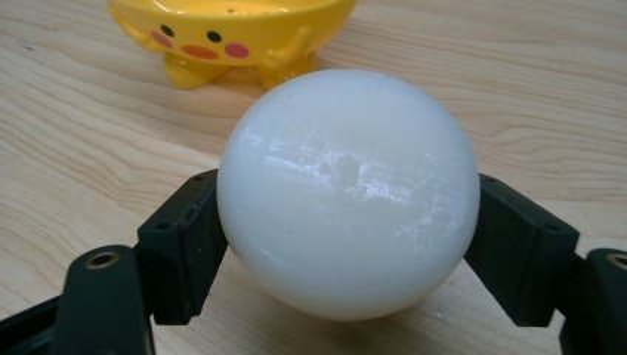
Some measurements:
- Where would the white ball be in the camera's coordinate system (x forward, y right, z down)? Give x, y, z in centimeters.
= (7.0, 0.8, 0.0)
